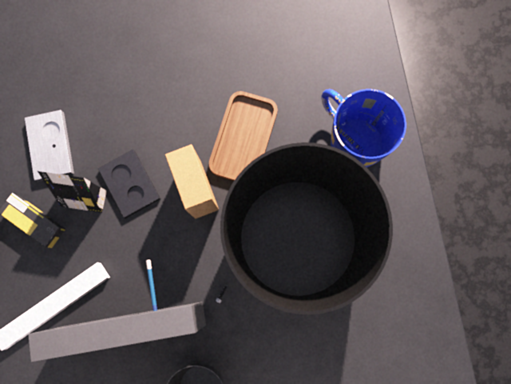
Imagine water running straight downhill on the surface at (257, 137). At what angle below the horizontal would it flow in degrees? 0
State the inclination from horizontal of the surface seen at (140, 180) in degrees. 0
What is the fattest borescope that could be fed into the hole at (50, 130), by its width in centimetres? 3
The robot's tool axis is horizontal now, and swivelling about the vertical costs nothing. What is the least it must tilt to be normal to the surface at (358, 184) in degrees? 3
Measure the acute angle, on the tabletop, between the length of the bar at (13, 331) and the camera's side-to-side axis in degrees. 35
